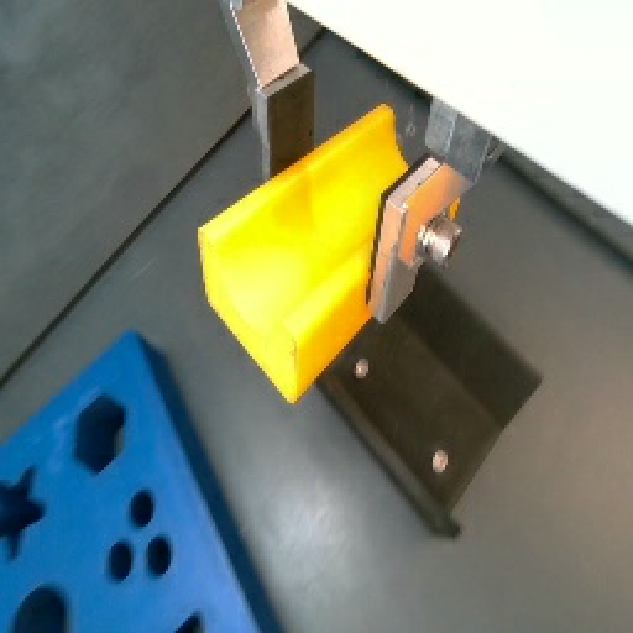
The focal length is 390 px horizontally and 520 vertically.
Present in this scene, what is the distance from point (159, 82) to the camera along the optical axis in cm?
35.9

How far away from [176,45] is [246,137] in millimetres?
87

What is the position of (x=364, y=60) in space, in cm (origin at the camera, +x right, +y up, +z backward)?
(5.8, 20.4, -40.4)

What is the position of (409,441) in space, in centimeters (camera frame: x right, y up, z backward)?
(7.4, -6.8, -28.6)

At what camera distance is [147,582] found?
24.4 centimetres

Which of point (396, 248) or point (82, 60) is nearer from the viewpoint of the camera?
point (396, 248)

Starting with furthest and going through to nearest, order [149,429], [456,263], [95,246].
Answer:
1. [95,246]
2. [456,263]
3. [149,429]

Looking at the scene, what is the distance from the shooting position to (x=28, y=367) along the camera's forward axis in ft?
1.170

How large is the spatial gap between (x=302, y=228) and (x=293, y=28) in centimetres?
32.4

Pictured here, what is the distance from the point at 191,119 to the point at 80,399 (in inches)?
8.59

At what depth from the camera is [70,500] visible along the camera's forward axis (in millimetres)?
265

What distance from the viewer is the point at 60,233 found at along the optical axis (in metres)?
0.349

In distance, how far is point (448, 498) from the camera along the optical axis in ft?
0.892

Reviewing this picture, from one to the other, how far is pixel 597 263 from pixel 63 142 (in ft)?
1.500

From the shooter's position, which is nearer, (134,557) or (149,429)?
(134,557)

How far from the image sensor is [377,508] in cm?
28.3

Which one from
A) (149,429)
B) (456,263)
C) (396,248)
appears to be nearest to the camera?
(396,248)

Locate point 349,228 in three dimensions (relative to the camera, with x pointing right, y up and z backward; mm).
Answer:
(16, 27, -153)

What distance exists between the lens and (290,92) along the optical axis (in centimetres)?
13.5

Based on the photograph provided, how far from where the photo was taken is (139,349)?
0.954ft

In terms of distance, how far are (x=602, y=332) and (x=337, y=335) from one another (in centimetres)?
27.5
